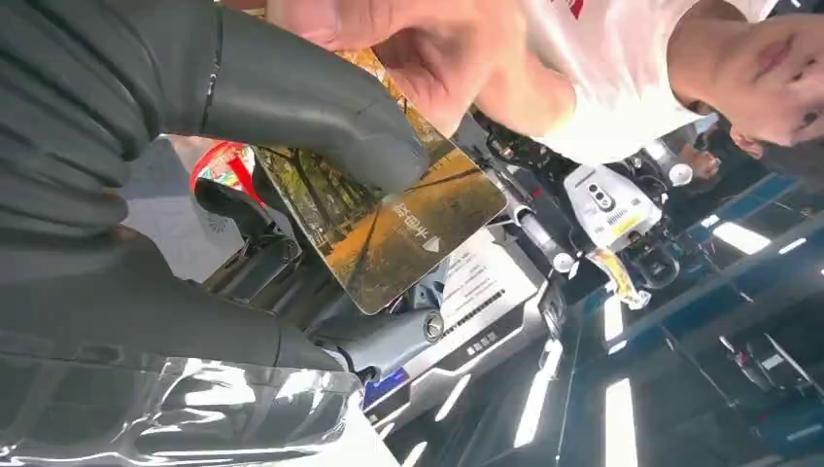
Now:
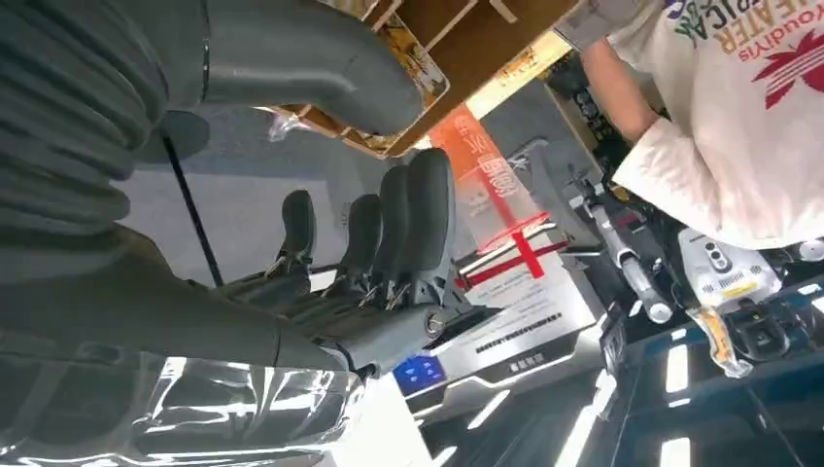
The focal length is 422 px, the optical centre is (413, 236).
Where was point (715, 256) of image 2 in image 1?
[599, 197]
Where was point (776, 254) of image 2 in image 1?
[651, 184]
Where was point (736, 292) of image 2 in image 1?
[623, 227]
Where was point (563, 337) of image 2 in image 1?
[510, 311]
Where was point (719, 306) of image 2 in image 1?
[612, 244]
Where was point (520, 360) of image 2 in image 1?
[475, 343]
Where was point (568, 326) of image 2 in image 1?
[513, 300]
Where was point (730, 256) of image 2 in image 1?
[612, 194]
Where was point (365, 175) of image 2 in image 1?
hidden
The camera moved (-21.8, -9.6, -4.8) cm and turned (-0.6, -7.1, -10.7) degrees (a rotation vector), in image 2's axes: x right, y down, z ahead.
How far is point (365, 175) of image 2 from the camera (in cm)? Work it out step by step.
In image 1: hidden, so can't triangulate
Estimated depth ≈ 143.7 cm
